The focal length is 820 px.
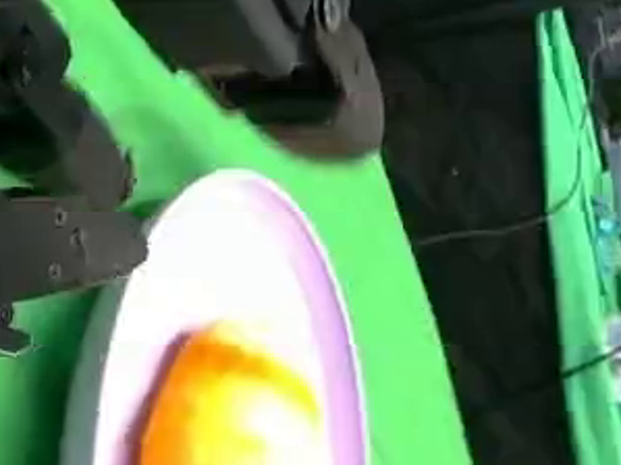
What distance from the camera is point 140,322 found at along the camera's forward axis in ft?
0.84

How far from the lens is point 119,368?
0.790 feet

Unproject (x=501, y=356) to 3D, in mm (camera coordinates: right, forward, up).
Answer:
(212, 964, -137)

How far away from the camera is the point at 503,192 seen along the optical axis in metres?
0.89

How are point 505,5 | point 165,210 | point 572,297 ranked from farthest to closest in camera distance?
point 572,297 > point 505,5 > point 165,210

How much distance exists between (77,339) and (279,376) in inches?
2.42

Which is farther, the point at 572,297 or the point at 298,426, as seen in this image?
the point at 572,297

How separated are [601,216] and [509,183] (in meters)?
0.23

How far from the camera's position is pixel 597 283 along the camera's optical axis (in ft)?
3.10

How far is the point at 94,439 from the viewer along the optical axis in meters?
0.20

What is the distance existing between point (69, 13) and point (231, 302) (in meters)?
0.12

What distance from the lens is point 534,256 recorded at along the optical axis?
906mm

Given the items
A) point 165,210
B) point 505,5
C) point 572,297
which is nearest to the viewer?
point 165,210

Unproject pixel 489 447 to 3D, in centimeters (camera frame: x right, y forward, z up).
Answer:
(20.6, 101.4, -25.1)

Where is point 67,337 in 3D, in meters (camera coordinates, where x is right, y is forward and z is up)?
(-0.068, 0.226, -0.029)

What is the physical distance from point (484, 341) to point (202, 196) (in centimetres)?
74.2

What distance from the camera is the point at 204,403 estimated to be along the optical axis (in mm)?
239

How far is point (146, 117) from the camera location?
281 millimetres

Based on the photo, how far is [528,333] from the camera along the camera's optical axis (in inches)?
37.11

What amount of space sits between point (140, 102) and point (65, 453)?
4.92 inches

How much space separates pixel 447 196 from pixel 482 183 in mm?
41

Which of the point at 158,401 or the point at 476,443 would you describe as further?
the point at 476,443

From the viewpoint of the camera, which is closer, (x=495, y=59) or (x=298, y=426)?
(x=298, y=426)
